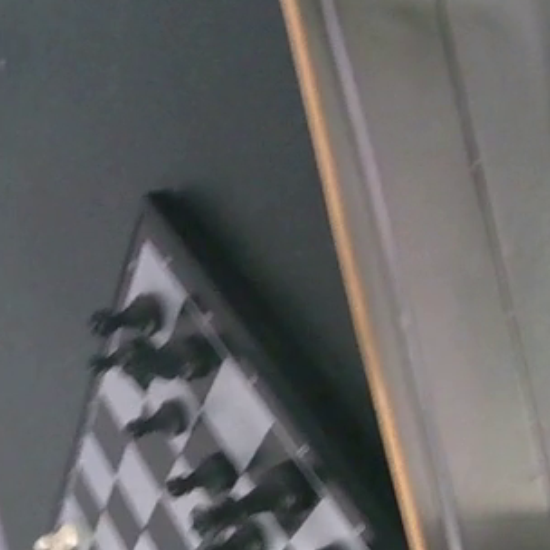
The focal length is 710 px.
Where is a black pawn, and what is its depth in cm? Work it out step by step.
Position in the image: (216, 474)
Edges: (177, 497), (232, 464)
Apparent span = sqrt((232 - 177)**2 + (497 - 464)**2) = 64 px
Physical span ~ 2.4 cm
Depth = focal length * physical span / apparent span = 710 * 2.4 / 64 = 26.6 cm
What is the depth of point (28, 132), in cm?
39.0
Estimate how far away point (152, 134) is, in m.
0.293
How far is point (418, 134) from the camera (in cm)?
15.9
